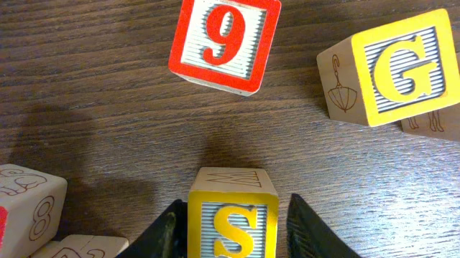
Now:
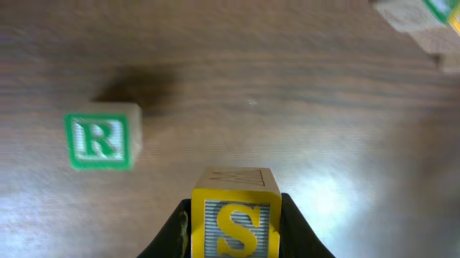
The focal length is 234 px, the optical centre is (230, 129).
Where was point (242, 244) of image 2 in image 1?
moved
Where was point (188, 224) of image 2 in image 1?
on the gripper
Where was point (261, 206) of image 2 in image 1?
moved
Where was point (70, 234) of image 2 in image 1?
out of view
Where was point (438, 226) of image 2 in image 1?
out of view
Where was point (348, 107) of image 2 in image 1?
out of view
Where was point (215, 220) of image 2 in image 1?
moved
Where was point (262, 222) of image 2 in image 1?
moved
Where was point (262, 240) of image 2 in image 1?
moved
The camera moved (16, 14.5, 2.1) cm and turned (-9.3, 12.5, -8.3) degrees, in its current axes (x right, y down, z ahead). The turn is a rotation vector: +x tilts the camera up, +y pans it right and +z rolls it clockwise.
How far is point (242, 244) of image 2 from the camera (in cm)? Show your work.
Match in image 1: it moved, so can't triangulate
Depth by eye: about 8.5 cm
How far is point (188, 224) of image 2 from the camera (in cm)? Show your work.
Match in image 1: it moves with the camera, so can't triangulate
Depth by eye: about 8.5 cm
